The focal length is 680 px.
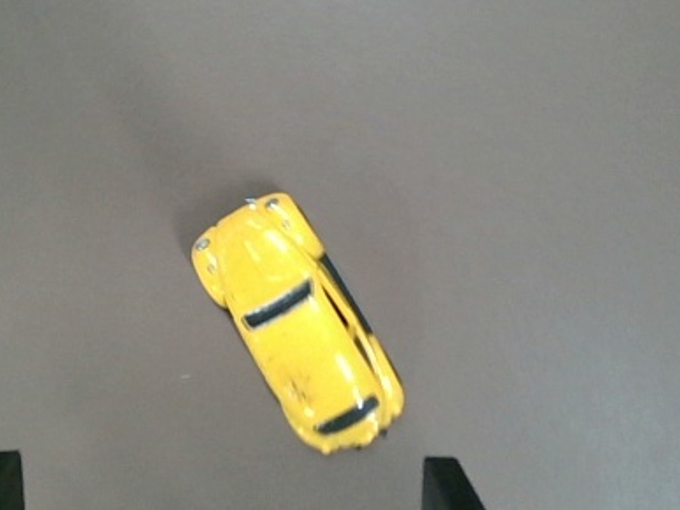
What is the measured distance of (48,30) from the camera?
25.9 centimetres

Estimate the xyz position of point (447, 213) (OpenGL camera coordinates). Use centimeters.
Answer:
(4.2, 1.7, -27.5)

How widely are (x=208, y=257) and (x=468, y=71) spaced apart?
12.4 cm

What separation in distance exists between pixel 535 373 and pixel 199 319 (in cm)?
13.8

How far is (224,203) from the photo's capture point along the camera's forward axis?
0.891 ft

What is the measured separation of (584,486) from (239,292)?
0.16 meters

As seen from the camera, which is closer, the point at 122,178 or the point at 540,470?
the point at 122,178

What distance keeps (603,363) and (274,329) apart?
13.6 centimetres

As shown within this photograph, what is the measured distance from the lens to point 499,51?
26.7 cm

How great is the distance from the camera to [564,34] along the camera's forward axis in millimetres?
267

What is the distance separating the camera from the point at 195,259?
0.25m

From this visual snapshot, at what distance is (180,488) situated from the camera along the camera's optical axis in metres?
0.29

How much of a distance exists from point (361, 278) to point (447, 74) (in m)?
0.09

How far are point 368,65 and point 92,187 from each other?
0.12 meters

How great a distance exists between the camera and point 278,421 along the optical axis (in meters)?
0.28

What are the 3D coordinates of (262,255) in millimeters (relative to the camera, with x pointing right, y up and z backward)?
(-28, 0, -242)

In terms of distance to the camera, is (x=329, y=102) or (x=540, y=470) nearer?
(x=329, y=102)

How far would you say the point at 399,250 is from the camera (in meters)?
0.28

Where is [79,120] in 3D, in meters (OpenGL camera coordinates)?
(-0.105, 0.054, -0.264)

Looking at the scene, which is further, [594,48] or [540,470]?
[540,470]

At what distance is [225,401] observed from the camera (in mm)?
283
